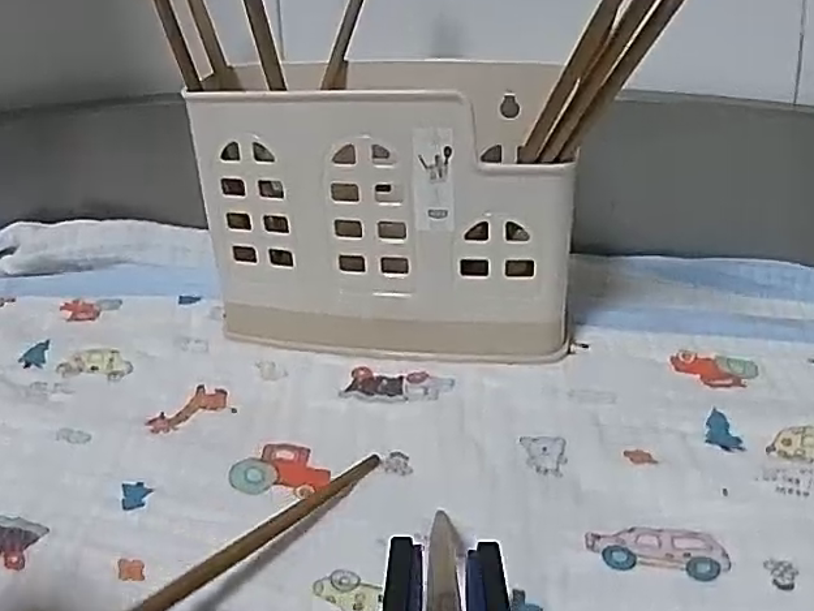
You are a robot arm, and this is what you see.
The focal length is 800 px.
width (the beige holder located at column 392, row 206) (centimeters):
18.8
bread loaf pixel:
Can't see any bread loaf
